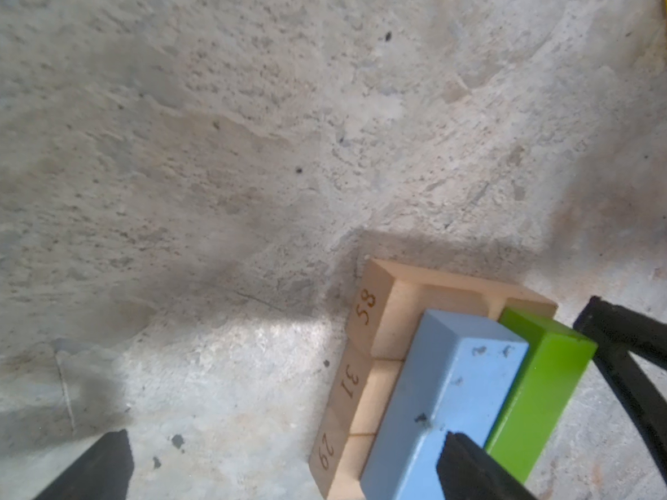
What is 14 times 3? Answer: Forty-two
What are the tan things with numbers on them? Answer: Wooden blocks
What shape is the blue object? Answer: It is a long rectangular block.
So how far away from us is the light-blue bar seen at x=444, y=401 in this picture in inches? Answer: The depth is 4.1 inches.
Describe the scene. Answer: A small stack of blocks sits on a worn, speckled concrete-like surface. Painted bars lie on top of plain wooden blocks marked with handwritten numbers. Dark gripper parts show at the edges of the view.
